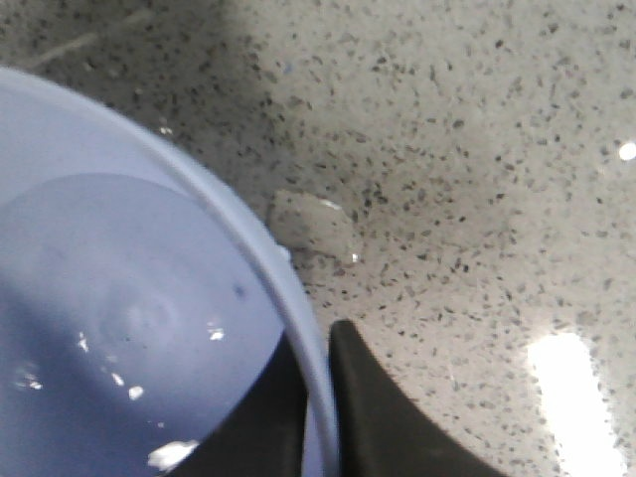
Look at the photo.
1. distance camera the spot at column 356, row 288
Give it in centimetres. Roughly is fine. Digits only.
15
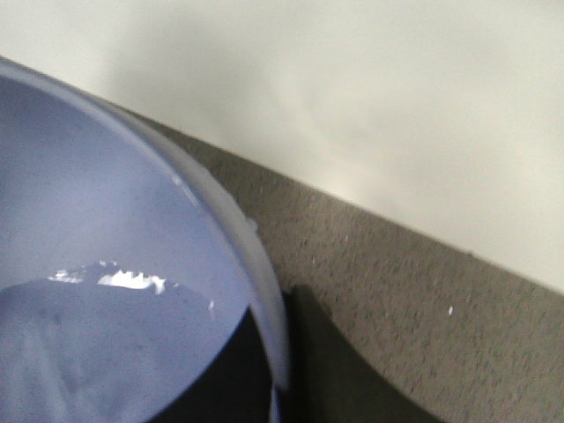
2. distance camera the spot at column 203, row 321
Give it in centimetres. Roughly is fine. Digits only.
15
